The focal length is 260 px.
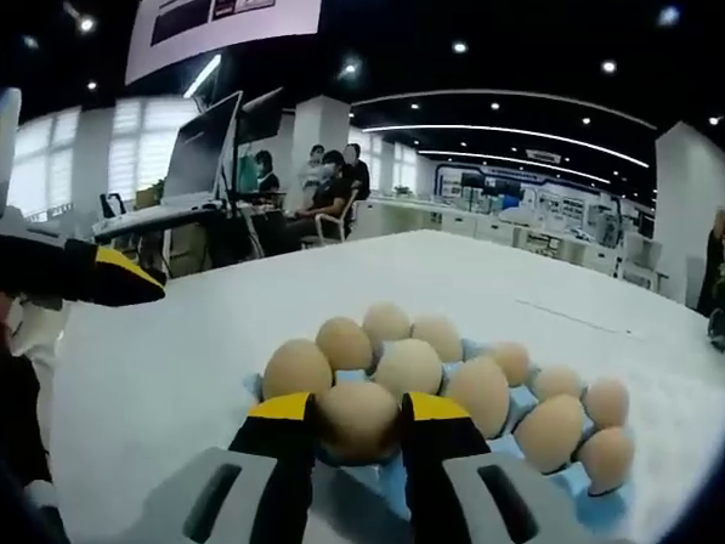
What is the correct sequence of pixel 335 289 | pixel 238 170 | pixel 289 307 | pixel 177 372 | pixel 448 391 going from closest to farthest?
pixel 448 391 → pixel 177 372 → pixel 289 307 → pixel 335 289 → pixel 238 170

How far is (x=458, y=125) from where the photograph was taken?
436.1 cm

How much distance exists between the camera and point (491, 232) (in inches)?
91.86

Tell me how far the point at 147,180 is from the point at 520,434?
14.820 feet

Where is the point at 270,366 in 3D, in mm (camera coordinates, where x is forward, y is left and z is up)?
(134, 53, -54)

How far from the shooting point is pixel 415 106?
4036mm

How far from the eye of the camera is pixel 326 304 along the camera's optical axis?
325mm

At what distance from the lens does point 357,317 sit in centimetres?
29.8

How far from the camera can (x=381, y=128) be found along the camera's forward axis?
5.116 metres

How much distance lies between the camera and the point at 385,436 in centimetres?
9.1

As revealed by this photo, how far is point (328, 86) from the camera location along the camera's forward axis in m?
3.518

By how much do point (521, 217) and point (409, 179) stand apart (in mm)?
3463

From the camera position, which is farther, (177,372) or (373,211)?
(373,211)

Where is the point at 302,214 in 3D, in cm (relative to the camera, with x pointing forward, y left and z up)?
(198.6, 47.6, 46.4)

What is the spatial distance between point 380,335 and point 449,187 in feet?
18.849

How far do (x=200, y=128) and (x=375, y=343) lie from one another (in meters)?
0.635

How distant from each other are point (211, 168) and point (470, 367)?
0.526 metres

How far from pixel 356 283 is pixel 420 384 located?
0.918 ft

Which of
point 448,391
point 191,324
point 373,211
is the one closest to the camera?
point 448,391

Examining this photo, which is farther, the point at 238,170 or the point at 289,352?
the point at 238,170

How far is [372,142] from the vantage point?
5.443 metres

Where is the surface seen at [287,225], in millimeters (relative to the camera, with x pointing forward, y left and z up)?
(1836, 561, 350)

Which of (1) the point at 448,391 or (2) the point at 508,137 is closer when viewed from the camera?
(1) the point at 448,391
